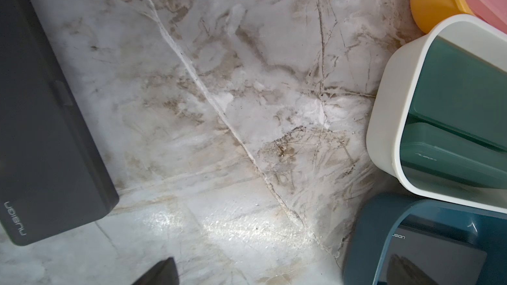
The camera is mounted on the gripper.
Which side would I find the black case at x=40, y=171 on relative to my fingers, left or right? left
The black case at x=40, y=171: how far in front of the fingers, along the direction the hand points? 77 mm
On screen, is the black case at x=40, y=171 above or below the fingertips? above
